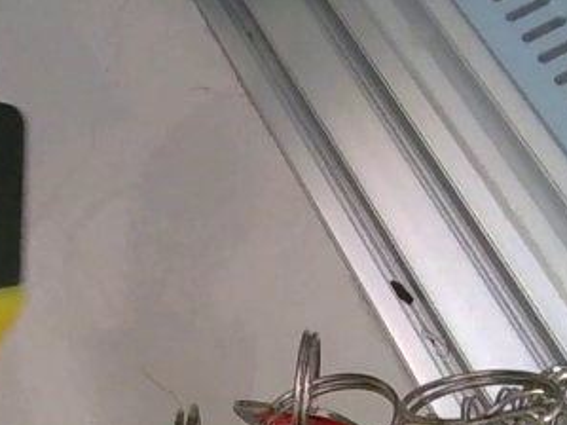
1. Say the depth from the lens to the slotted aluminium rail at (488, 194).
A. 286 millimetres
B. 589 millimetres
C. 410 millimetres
A
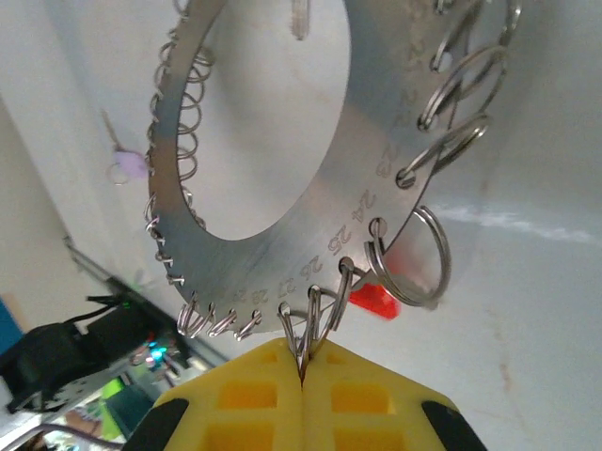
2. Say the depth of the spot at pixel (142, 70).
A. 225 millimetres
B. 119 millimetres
A
